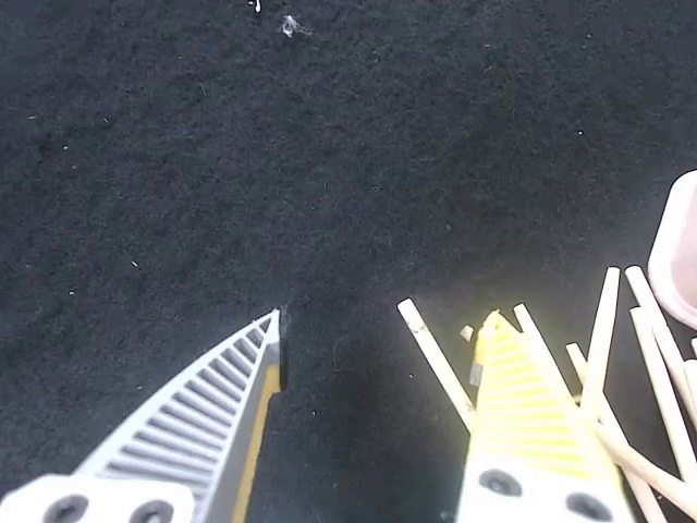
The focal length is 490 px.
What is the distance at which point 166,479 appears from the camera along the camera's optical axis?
7.4cm

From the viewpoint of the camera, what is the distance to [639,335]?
183 mm

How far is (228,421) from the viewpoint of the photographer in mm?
88

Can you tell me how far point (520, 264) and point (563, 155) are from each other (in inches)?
2.24

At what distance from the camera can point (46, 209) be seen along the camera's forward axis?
0.179m

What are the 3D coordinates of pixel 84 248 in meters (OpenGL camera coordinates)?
(-0.089, 0.002, -0.175)

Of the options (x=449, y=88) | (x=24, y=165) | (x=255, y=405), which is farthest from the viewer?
(x=449, y=88)

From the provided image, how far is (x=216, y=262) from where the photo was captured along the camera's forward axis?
0.178 meters

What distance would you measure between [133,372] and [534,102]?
0.639ft

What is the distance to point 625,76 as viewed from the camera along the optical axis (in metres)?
0.231

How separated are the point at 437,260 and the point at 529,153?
2.62 inches

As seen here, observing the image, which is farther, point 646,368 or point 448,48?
point 448,48

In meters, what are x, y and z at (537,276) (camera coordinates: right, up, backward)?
(0.076, -0.008, -0.189)

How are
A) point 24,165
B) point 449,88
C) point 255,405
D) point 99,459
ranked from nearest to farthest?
1. point 99,459
2. point 255,405
3. point 24,165
4. point 449,88

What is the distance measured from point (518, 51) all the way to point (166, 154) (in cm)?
16.4

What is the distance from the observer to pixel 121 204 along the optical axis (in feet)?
0.599

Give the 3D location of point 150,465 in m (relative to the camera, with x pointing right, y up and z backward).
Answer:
(-0.028, -0.032, -0.076)

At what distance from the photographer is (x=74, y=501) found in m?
0.065

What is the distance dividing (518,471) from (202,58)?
0.638 feet

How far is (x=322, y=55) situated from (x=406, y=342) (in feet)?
0.423

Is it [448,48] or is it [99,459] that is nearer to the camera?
[99,459]

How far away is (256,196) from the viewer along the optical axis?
0.620 feet
